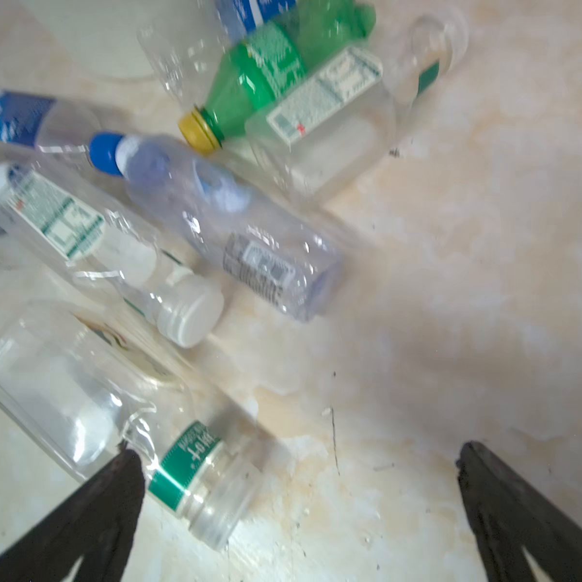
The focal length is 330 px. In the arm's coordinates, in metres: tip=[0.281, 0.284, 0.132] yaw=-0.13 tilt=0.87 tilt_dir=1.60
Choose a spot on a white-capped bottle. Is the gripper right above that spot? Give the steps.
White-capped bottle: at (98, 245)
Going straight down, the gripper lands at: (330, 438)
Gap right in the image ≈ -0.134 m
Gap up in the image ≈ 0.104 m
Image right, in the arm's axes = (cos(yaw), sin(yaw)) = (cos(-0.13), sin(-0.13)) = (0.992, -0.130)
Image up, in the arm's axes = (-sin(yaw), cos(yaw)) = (0.130, 0.992)
Move = gap right · image right + gap up · image up = -0.134 · (0.992, -0.130) + 0.104 · (0.130, 0.992) = (-0.119, 0.121) m
Goal = tip + move = (0.281, 0.284) + (-0.119, 0.121) = (0.162, 0.405) m
Length of the move = √((-0.119)² + 0.121²) = 0.170 m
Lined up (within 0.02 m)? 0.170 ≥ 0.02, so no
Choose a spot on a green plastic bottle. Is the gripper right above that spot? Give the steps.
Green plastic bottle: at (299, 39)
Going straight down, the gripper lands at: (330, 438)
Gap right in the image ≈ -0.006 m
Gap up in the image ≈ 0.236 m
Image right, in the arm's axes = (cos(yaw), sin(yaw)) = (cos(-0.13), sin(-0.13)) = (0.992, -0.130)
Image up, in the arm's axes = (-sin(yaw), cos(yaw)) = (0.130, 0.992)
Move = gap right · image right + gap up · image up = -0.006 · (0.992, -0.130) + 0.236 · (0.130, 0.992) = (0.025, 0.235) m
Goal = tip + move = (0.281, 0.284) + (0.025, 0.235) = (0.306, 0.519) m
Length of the move = √(0.025² + 0.235²) = 0.236 m
Lined up (within 0.02 m)? 0.236 ≥ 0.02, so no
